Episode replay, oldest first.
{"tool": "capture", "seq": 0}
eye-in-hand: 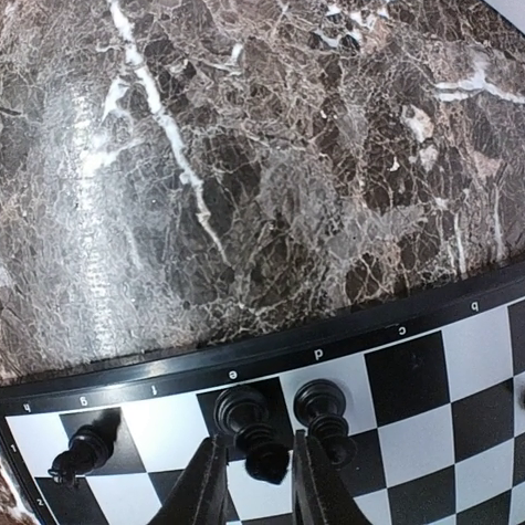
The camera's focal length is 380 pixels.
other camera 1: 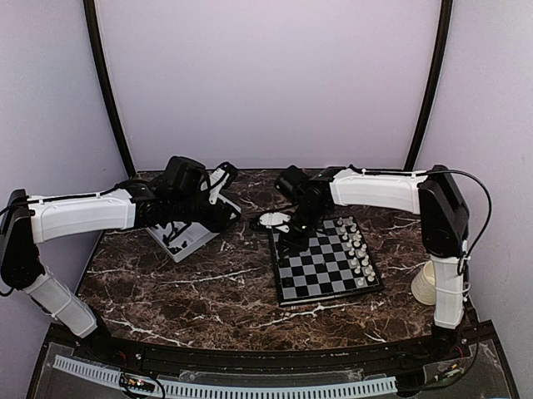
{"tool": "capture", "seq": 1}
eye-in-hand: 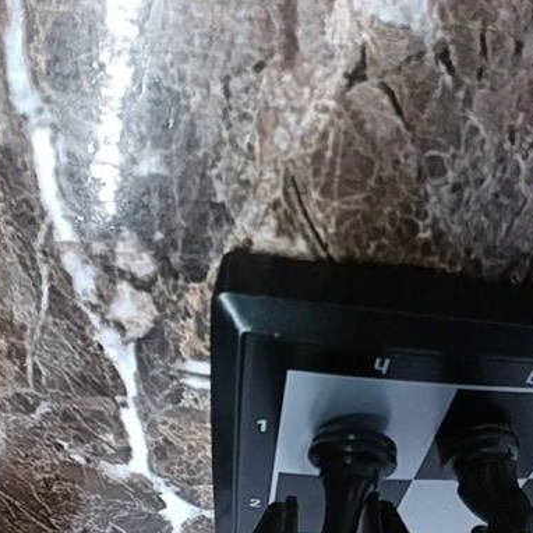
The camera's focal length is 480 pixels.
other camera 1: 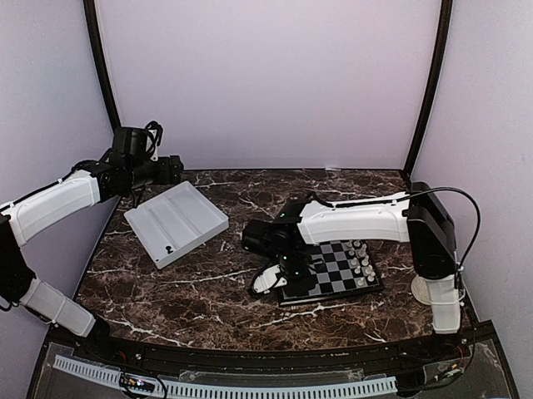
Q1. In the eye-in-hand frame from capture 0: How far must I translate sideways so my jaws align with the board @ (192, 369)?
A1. 2.4 centimetres left

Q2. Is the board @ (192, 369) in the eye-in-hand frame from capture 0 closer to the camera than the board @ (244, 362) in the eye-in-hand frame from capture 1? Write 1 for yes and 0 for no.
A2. 0

